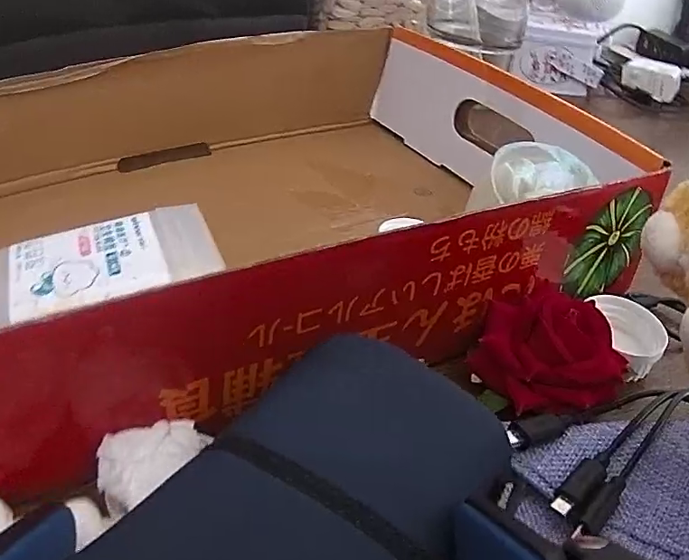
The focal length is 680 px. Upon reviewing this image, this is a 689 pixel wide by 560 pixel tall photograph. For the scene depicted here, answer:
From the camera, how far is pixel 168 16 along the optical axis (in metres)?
0.455

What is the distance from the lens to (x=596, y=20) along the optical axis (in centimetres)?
66.2

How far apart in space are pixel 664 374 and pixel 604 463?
0.285 ft

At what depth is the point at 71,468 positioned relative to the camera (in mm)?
189

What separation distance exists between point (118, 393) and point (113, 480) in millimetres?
25

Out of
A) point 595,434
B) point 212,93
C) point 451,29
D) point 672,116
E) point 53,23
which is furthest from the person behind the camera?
point 672,116

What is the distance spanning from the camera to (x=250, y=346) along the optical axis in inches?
7.83

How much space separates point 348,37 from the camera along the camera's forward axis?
42.0 cm

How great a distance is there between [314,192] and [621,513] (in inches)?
9.55

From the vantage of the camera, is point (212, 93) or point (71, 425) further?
point (212, 93)

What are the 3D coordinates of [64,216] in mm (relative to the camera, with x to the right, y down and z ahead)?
(-147, -36, 336)

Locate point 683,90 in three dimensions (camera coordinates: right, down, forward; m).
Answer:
(0.382, -0.217, 0.670)

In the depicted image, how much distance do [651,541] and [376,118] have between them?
1.125ft

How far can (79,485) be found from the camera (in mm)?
194

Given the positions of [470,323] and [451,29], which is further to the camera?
[451,29]

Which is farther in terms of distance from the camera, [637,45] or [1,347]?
[637,45]

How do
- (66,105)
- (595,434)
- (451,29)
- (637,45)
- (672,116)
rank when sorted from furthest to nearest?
(637,45) → (672,116) → (451,29) → (66,105) → (595,434)

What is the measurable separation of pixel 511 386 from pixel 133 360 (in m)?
0.128

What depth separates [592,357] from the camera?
0.230m

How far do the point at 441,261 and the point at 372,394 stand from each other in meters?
0.066

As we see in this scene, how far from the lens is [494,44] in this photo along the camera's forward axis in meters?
0.505

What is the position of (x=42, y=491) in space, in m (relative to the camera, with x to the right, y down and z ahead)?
(-0.093, 0.065, 0.187)

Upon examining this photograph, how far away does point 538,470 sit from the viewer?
20.2cm
